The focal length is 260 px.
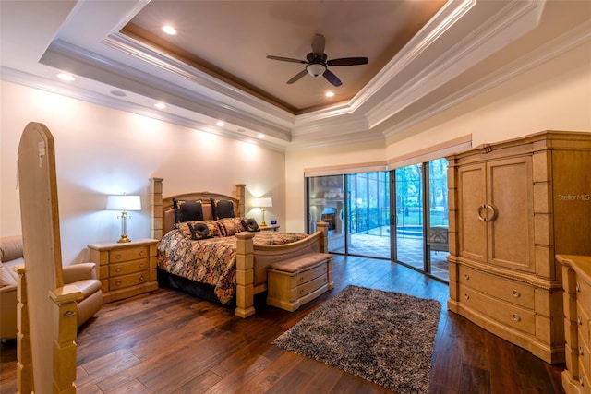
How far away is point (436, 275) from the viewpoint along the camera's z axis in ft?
13.9

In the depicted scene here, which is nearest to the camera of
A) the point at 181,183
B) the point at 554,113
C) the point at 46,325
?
the point at 46,325

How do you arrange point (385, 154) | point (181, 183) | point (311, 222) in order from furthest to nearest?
point (311, 222) → point (385, 154) → point (181, 183)

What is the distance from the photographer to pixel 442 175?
405 centimetres

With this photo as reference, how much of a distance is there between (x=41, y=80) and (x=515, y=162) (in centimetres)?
518

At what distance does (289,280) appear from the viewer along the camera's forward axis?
303 centimetres

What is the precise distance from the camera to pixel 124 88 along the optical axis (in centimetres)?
337

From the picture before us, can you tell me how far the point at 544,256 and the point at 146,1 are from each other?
3.95 metres

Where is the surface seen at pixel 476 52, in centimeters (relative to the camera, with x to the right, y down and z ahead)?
(195, -156, 280)

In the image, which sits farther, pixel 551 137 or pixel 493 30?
pixel 493 30

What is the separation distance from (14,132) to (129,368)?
2.97 metres

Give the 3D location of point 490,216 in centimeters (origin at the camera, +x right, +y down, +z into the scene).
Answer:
(190, 19, 252)

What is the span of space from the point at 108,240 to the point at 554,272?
197 inches

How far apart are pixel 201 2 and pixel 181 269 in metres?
3.11

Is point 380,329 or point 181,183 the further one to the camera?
point 181,183

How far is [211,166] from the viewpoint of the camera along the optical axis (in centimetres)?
513

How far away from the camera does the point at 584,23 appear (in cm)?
223

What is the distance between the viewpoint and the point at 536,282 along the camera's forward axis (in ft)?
7.00

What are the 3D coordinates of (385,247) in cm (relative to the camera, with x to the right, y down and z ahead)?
(199, 112, 575)

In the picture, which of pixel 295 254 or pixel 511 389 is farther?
pixel 295 254

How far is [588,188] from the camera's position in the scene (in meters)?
2.10

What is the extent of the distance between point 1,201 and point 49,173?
3030mm

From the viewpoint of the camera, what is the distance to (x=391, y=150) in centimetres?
528
